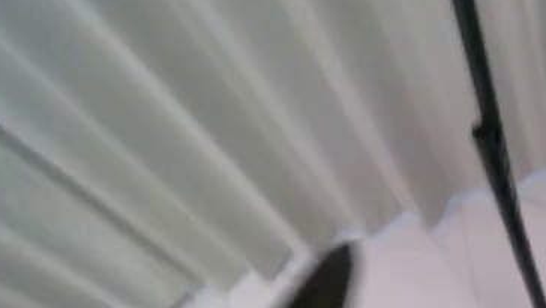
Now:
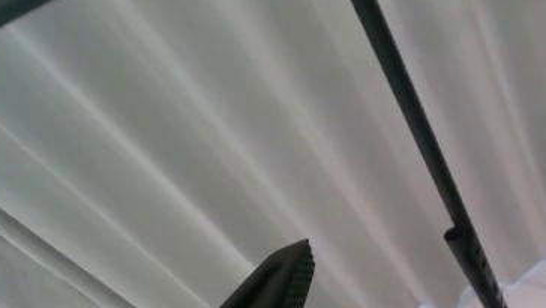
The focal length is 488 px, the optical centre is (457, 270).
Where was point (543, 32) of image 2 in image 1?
out of view
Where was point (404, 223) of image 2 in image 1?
[394, 121]
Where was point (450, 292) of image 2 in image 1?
[437, 202]
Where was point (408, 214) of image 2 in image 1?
[400, 112]
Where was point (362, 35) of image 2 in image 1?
out of view
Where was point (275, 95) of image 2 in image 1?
out of view
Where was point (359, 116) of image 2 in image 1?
out of view
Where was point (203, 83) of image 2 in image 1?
out of view
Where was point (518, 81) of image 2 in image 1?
out of view
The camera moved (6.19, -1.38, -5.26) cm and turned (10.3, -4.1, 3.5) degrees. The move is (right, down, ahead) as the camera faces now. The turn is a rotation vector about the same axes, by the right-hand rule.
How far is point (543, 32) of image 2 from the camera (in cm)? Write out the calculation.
Same point in image 1: out of view, so can't triangulate
Depth by eye ~ 107.6 cm
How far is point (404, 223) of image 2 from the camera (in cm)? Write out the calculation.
Same point in image 1: (394, 121)
Lens distortion: small
Corrected for the turn = (394, 121) rotated by (-10.3, 4.1, -3.5) degrees = (425, 216)
Disparity in x = 425 - 404 = 21 px
Pixels from centre = 425 - 457 = -32 px
Depth = (focal length * move right - pixels from centre * move ahead) / disparity = (488 * 6.19 - (-32) * (-5.26)) / 21 = (3020.72 - 168.32) / 21 = 2852.4 / 21 = 135.8 cm
